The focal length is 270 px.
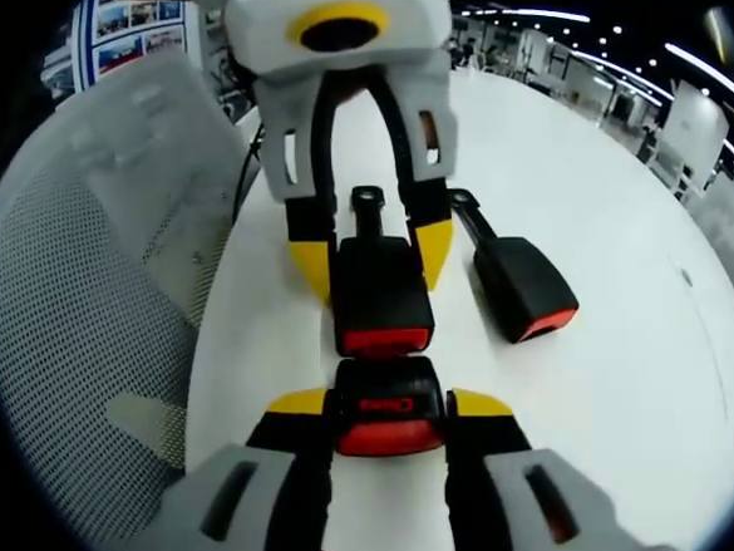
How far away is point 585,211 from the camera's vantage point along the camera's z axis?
0.795 ft

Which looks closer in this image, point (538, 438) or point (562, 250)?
point (538, 438)

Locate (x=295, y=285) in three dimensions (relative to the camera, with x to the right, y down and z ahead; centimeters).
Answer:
(-4.8, 0.7, 17.5)

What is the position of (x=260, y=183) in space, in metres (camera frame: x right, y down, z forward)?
(-0.114, -0.097, 0.254)

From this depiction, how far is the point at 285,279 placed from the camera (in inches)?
7.02

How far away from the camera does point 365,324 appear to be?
0.408 feet

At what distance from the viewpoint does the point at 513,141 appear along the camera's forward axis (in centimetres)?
35.7

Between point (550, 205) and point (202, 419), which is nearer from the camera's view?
point (202, 419)

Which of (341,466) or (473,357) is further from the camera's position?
(473,357)

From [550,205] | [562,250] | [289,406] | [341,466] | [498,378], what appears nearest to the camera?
[289,406]

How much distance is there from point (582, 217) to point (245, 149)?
405mm

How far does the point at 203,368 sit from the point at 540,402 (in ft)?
0.677

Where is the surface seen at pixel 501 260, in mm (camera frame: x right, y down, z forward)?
(86, -10, 155)

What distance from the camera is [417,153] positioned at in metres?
0.115

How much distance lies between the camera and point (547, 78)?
9.511ft

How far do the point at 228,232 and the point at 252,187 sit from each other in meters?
0.061

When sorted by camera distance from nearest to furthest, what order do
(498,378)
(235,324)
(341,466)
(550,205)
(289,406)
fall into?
(289,406) < (341,466) < (498,378) < (235,324) < (550,205)

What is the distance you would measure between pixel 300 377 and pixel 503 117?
0.606 meters

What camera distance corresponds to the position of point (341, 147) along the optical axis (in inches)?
11.93

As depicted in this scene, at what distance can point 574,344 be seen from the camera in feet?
0.464

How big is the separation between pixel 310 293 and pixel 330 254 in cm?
4.2

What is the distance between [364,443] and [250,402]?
69mm

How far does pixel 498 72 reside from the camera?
3.253 metres
